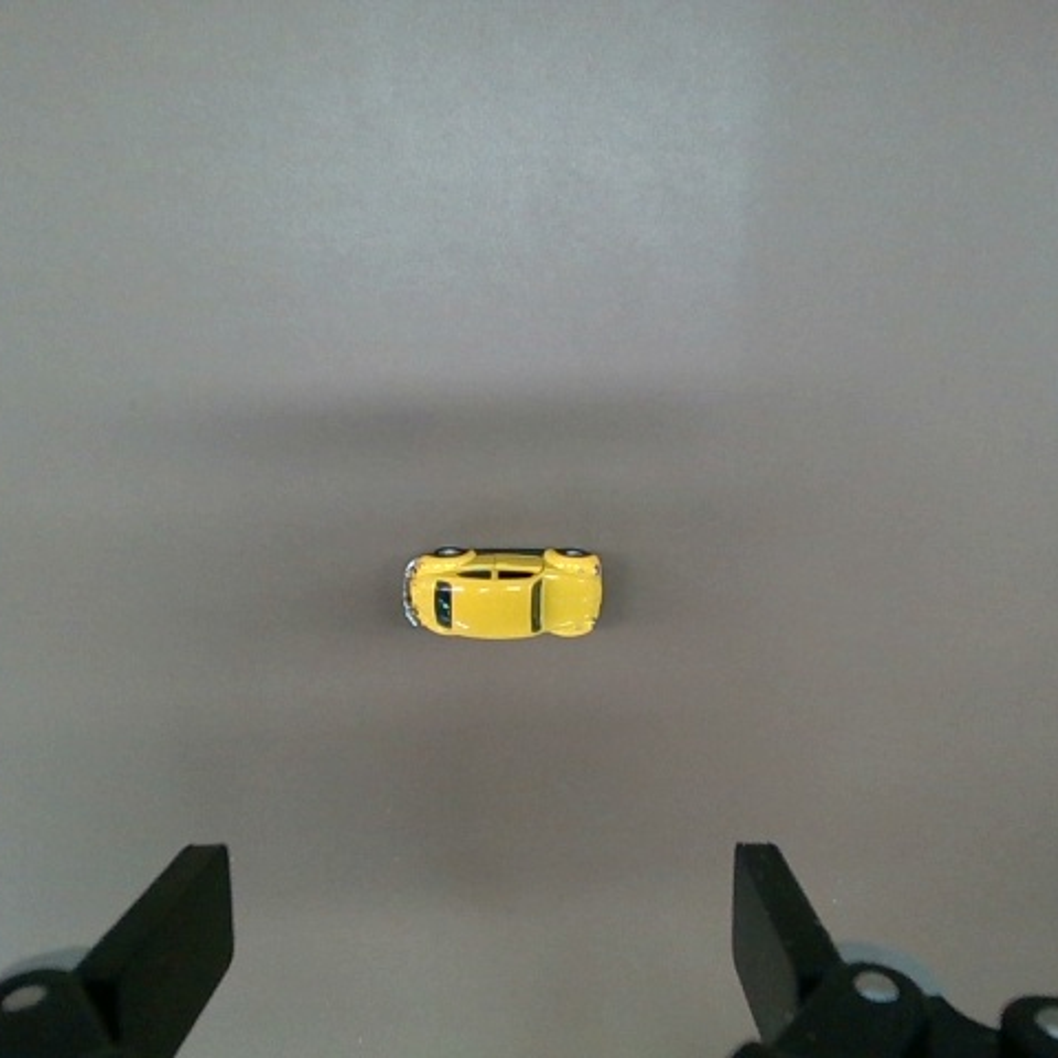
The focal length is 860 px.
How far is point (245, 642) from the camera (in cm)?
48.9
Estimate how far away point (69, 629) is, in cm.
48.2
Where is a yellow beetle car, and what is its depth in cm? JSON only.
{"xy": [510, 594], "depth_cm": 44.8}
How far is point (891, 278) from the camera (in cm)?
44.5
